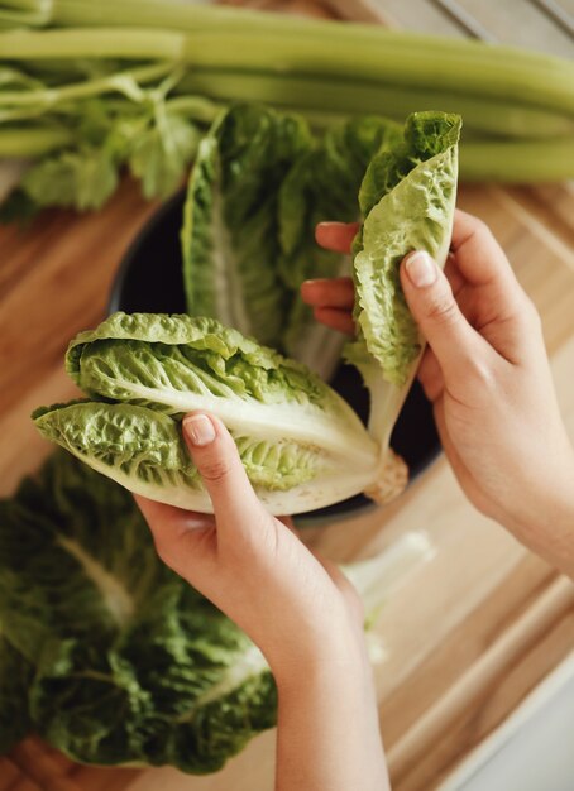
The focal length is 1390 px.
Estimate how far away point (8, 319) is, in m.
0.964
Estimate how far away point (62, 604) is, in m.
0.901
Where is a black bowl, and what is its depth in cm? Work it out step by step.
Position in the image: (167, 296)
Opposite edges: (129, 248), (425, 468)
Size in pixels = √((425 − 129)² + (468 − 248)²) = 369 px
Physical size ≈ 23.5 cm
Depth = focal length × physical size / size in pixels = 1390 × 23.5 / 369 = 88.5 cm
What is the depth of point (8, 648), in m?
0.904
